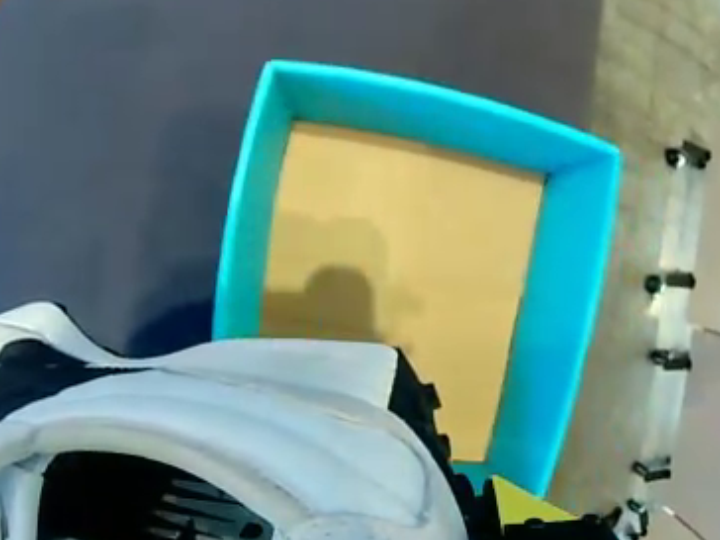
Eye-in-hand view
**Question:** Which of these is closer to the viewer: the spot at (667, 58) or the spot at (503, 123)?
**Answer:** the spot at (503, 123)

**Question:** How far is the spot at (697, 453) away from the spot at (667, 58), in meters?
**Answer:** roughly 1.617 m

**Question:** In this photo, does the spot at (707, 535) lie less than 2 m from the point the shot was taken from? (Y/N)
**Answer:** Y

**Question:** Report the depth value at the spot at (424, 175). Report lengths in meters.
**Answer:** roughly 0.431 m

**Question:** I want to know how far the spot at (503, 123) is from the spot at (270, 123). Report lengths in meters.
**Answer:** roughly 0.190 m

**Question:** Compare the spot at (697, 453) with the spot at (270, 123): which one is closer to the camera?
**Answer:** the spot at (270, 123)

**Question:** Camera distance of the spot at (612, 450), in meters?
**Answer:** roughly 1.320 m

